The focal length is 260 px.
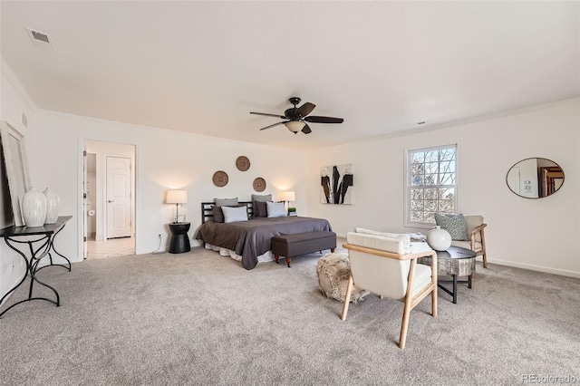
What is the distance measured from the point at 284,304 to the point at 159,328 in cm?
115

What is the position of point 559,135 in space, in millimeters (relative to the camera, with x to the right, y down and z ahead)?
(3825, -816, 3703)

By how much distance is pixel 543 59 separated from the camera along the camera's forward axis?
254 cm

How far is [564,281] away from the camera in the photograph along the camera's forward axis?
340 centimetres

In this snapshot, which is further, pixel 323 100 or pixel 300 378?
pixel 323 100

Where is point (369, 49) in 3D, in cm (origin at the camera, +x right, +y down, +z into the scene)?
(71, -129, 235)

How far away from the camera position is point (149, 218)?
508 centimetres

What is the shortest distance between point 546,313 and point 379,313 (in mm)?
1583

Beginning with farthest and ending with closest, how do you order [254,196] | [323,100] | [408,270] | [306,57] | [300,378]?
[254,196]
[323,100]
[306,57]
[408,270]
[300,378]

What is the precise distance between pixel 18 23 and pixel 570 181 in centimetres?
630

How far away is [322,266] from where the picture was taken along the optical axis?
2.94 meters

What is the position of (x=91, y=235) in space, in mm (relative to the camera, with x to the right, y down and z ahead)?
(-5245, 1111, 6883)

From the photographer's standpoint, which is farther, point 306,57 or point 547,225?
point 547,225

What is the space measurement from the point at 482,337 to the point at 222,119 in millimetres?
4336

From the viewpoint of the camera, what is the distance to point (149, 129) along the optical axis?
507cm

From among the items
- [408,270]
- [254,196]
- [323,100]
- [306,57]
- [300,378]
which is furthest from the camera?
[254,196]

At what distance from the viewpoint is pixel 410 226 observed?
533 centimetres

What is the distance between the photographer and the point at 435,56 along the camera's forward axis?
2.49 meters

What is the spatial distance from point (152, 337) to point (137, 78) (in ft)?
8.71

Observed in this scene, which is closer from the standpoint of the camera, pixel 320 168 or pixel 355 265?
pixel 355 265

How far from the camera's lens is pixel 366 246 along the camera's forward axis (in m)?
2.15

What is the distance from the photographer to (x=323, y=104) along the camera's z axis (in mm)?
3760

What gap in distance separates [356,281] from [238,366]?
116 centimetres
